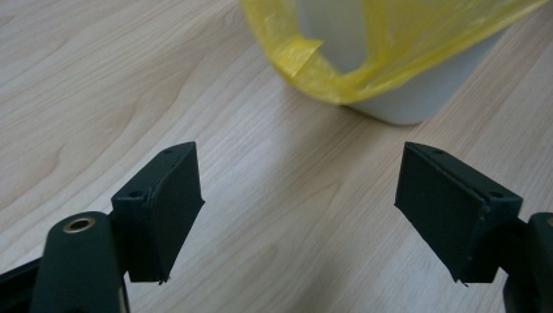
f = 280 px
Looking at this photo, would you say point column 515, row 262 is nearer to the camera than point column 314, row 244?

yep

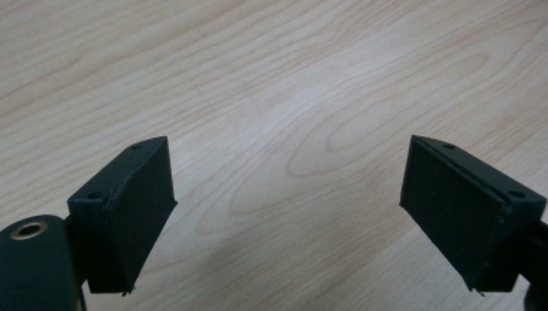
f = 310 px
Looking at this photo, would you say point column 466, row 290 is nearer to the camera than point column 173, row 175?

yep

